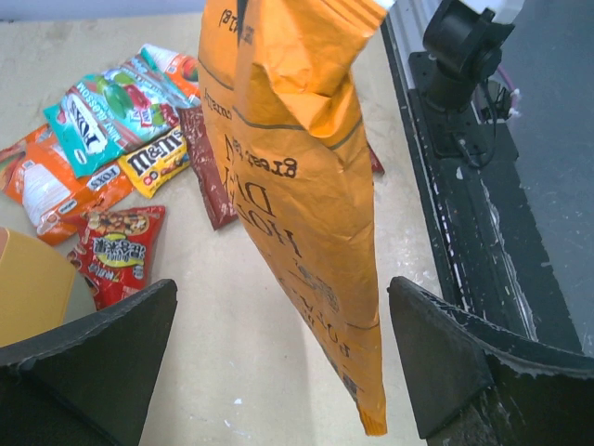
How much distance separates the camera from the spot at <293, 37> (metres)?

It's roughly 0.081 m from the lens.

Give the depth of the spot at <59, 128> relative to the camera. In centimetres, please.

It's roughly 47.4 cm from the lens.

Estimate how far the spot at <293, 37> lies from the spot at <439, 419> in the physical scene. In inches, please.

Roughly 4.1 in in a straight line.

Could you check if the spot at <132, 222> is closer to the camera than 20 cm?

Nope

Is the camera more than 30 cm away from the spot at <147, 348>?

Nope

